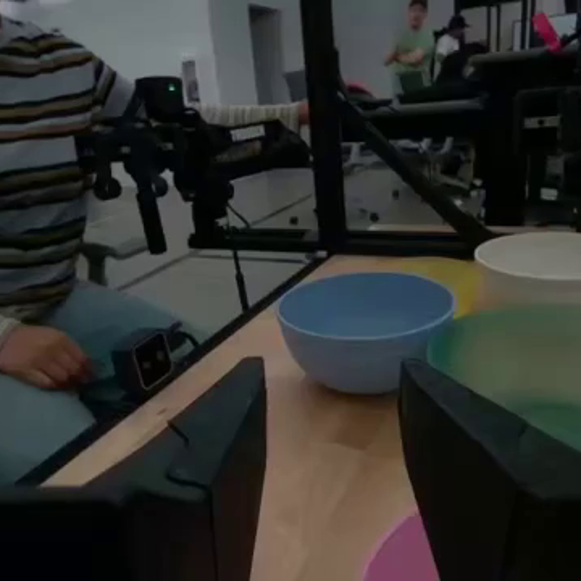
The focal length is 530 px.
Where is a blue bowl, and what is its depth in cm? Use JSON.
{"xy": [360, 320], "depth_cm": 51.0}
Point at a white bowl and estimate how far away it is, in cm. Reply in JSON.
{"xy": [572, 255], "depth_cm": 54.6}
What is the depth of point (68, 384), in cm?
56.6
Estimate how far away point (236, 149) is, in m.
0.94
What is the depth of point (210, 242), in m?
0.94
